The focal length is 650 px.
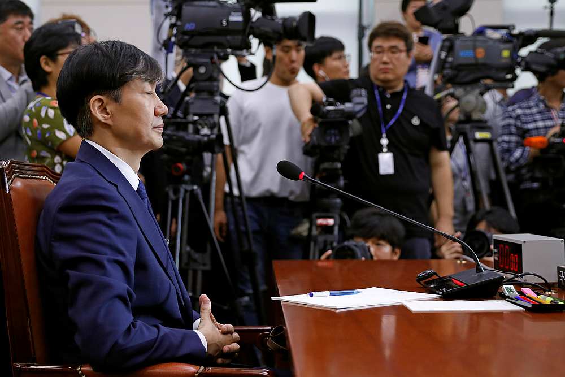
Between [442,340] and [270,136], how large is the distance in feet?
6.63

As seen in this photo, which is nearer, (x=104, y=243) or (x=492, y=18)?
(x=104, y=243)

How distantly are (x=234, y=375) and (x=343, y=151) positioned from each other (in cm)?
155

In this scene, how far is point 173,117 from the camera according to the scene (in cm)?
245

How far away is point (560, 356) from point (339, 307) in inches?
15.8

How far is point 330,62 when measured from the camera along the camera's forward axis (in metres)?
3.35

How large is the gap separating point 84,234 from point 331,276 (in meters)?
0.71

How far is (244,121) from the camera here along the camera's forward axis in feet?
9.79

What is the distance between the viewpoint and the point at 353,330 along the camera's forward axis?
104 cm

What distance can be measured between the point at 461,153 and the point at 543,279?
221cm

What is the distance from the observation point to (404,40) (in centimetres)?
284

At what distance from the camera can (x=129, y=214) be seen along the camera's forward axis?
1122 millimetres

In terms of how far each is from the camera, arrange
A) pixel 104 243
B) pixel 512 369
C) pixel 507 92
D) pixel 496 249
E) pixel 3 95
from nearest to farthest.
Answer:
pixel 512 369
pixel 104 243
pixel 496 249
pixel 3 95
pixel 507 92

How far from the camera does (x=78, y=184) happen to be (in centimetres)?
109

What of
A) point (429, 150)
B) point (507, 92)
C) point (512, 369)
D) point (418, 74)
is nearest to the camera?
point (512, 369)

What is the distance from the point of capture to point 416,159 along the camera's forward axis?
2801 mm

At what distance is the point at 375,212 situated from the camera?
246 cm

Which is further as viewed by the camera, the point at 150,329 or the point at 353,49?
the point at 353,49

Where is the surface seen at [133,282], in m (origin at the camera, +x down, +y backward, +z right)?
(0.16, -1.11, -0.25)

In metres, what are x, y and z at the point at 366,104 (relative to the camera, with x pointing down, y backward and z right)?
(-0.33, -2.55, 0.33)

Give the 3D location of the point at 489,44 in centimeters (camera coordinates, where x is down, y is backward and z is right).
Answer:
(-65, -294, 94)

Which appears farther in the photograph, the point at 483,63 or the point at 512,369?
the point at 483,63

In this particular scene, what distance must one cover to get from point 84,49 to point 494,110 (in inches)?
124
